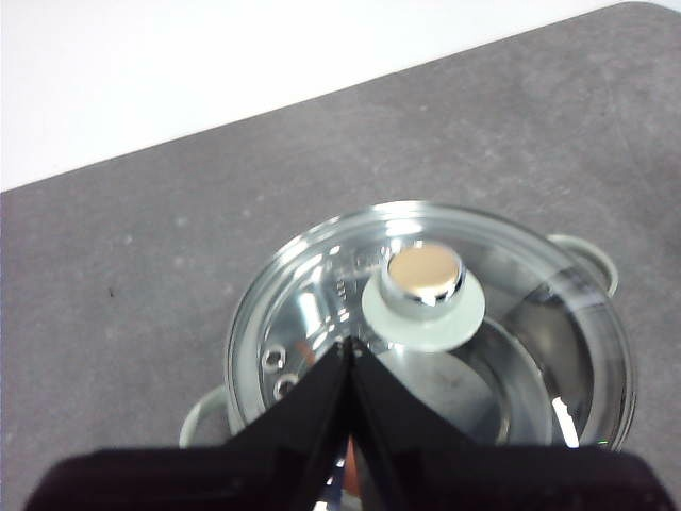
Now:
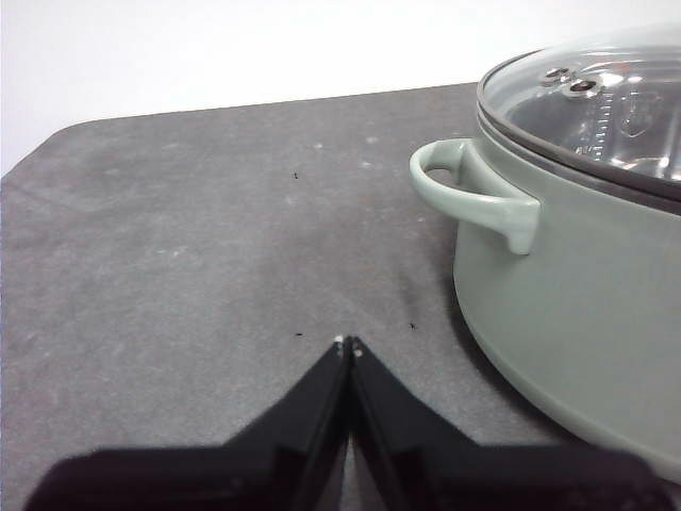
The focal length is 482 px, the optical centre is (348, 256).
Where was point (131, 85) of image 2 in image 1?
out of view
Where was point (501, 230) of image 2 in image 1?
hidden
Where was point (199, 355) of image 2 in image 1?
out of view
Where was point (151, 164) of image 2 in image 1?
out of view
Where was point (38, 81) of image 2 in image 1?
out of view
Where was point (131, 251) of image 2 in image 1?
out of view
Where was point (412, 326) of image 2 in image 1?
hidden
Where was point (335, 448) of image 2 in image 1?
on the gripper
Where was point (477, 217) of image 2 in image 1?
hidden
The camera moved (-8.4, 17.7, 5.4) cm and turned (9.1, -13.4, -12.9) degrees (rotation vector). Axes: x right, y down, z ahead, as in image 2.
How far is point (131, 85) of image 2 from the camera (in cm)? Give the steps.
Same point in image 1: out of view, so can't triangulate
Depth by eye: about 72.3 cm
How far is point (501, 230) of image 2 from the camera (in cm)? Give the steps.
Same point in image 1: hidden, so can't triangulate
Depth by eye: about 19.7 cm
